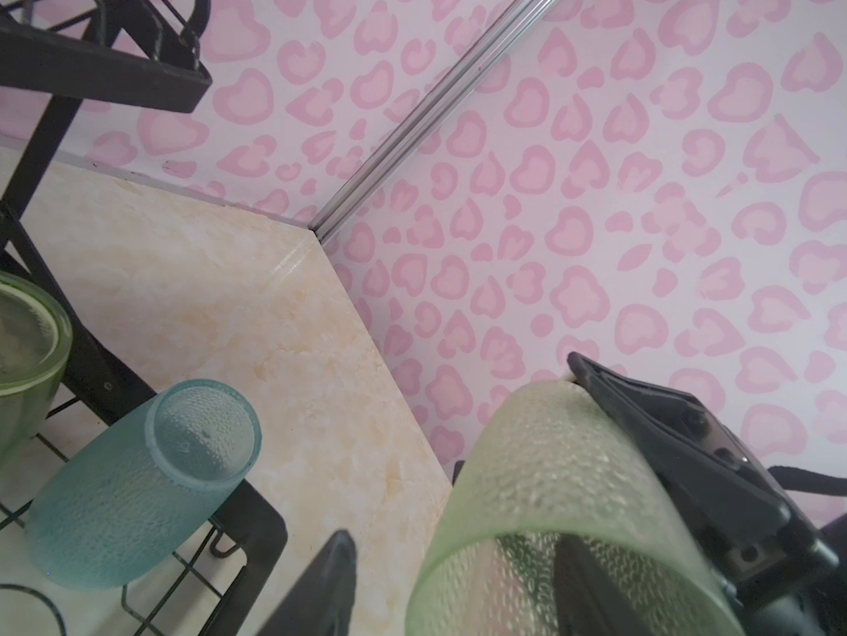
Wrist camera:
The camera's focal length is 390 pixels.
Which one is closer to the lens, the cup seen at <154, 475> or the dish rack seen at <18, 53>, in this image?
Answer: dish rack
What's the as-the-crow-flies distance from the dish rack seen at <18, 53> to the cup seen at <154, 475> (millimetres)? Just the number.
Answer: 156
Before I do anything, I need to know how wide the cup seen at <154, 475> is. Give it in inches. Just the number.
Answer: 2.6
